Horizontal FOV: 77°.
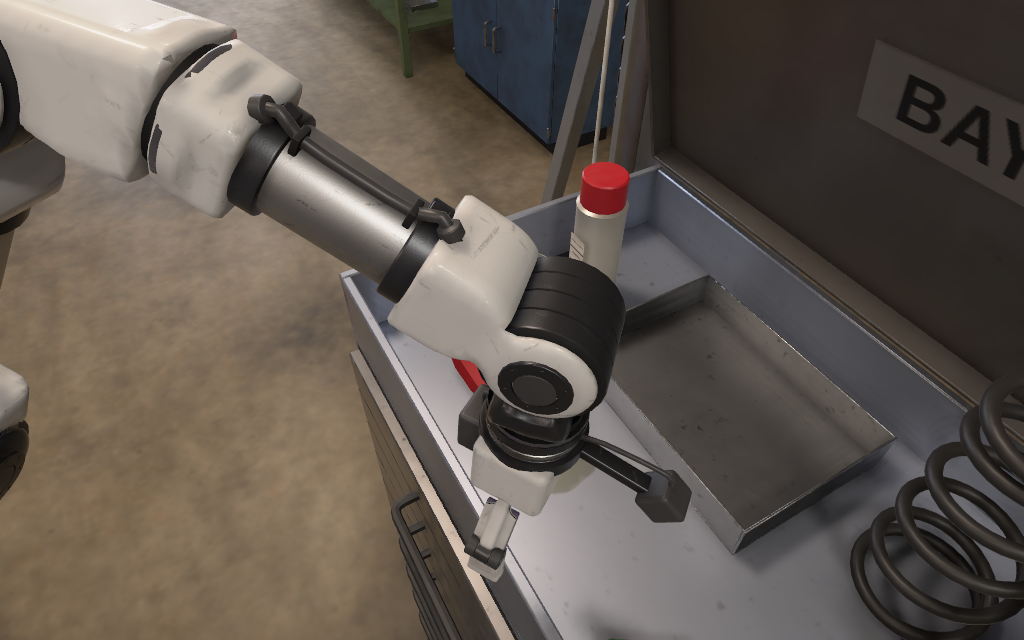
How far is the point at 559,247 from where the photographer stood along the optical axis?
96.5cm

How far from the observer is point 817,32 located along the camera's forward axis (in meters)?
0.614

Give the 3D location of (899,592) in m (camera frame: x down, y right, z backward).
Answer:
(0.241, 0.342, -0.574)

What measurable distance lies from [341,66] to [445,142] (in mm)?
1054

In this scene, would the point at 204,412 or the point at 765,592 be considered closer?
the point at 765,592

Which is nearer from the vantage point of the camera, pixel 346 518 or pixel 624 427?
pixel 624 427

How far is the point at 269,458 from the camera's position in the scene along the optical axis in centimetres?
196.2

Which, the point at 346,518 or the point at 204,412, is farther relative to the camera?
the point at 204,412

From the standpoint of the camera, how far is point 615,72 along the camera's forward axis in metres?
2.967

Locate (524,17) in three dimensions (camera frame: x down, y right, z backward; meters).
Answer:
(-1.311, 0.054, -2.817)

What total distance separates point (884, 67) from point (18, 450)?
799mm

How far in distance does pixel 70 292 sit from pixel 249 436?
1068 millimetres

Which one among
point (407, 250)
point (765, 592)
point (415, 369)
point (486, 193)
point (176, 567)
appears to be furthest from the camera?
point (486, 193)

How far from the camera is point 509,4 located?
2.888 meters

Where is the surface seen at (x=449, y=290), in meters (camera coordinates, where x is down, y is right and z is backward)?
(-0.014, -0.029, -0.301)

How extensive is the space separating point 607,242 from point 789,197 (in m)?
0.222

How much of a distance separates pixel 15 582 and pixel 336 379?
3.230 feet

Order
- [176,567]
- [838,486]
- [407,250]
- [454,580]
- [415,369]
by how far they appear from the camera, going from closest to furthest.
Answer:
[407,250] → [838,486] → [454,580] → [415,369] → [176,567]

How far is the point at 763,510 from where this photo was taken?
0.688 m

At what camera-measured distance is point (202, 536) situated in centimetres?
179.1

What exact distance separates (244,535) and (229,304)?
0.954 metres

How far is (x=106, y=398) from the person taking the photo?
83.24 inches

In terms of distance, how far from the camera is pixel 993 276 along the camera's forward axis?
0.586m
